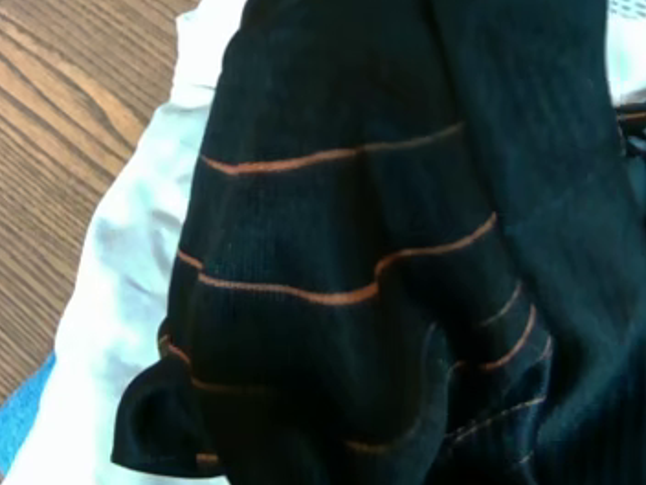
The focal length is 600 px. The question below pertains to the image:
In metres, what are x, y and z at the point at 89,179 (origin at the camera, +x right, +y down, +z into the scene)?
(-0.099, -0.027, 0.260)

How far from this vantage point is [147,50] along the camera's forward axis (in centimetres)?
26.2

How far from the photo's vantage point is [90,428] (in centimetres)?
15.5

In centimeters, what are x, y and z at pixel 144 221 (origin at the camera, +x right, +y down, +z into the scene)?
(-4.6, -0.6, 15.9)

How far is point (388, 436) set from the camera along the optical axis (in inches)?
2.75

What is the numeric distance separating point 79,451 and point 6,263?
0.447 ft

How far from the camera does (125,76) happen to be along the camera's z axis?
26.2 centimetres

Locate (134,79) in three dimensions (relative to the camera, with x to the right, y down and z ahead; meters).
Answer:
(-0.081, -0.070, 0.262)

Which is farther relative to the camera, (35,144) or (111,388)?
(35,144)

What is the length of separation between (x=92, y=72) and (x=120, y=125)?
0.028 meters

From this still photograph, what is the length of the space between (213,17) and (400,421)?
134mm

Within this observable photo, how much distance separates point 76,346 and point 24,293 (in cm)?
11.6

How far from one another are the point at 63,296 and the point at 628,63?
0.743 ft

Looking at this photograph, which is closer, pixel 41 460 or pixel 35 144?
pixel 41 460

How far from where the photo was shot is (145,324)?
0.156 metres

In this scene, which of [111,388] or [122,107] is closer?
[111,388]

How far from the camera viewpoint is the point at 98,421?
0.508ft

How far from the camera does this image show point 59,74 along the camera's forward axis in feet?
0.879

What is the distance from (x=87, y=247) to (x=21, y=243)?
0.118m

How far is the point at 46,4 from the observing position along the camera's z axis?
0.897ft

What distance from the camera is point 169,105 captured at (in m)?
0.165
